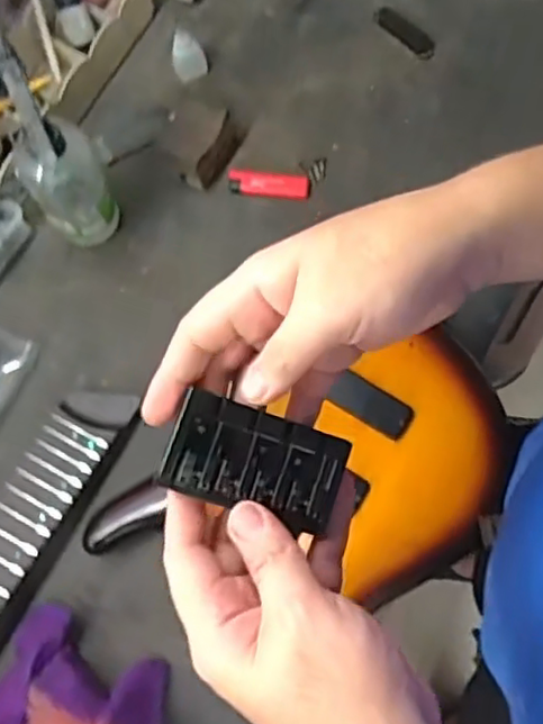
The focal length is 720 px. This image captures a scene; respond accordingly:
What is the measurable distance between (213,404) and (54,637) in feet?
1.27

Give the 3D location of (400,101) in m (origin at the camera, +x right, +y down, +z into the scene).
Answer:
(0.138, -0.278, 0.744)

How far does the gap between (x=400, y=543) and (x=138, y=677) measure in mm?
246

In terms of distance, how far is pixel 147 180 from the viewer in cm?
74.8

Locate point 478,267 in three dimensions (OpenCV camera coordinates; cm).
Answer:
(10.1, -4.7, 34.3)

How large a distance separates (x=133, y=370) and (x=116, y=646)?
0.25 metres

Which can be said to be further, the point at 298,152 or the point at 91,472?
the point at 298,152

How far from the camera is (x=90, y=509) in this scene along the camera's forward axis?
26.20 inches

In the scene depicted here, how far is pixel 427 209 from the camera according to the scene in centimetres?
32.4

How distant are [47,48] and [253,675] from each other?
67.9cm

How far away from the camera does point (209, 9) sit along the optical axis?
824 millimetres

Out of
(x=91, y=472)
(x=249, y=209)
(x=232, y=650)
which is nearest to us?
(x=232, y=650)

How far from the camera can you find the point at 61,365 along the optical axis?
2.355 feet

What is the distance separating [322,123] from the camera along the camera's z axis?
0.77m

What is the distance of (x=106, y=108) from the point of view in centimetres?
75.0

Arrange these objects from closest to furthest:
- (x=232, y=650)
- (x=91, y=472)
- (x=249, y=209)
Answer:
1. (x=232, y=650)
2. (x=91, y=472)
3. (x=249, y=209)

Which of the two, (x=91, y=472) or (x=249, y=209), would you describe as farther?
(x=249, y=209)

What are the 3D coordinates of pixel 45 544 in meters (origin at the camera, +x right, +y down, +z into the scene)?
(-0.197, 0.159, 0.659)

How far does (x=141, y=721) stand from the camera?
1.973 ft

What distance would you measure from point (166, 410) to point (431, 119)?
522 mm

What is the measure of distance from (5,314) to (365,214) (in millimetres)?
502

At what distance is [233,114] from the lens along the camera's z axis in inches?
29.91
